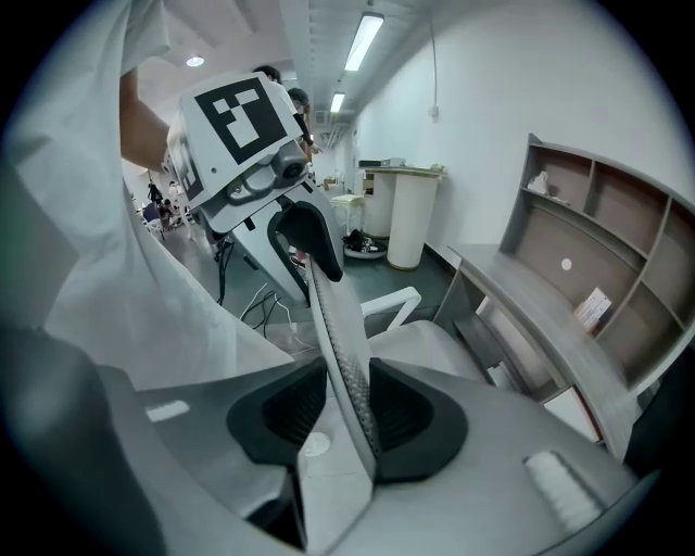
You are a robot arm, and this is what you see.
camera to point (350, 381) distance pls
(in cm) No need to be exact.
10 cm
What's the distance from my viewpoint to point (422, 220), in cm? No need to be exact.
108 cm
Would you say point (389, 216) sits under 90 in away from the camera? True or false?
true
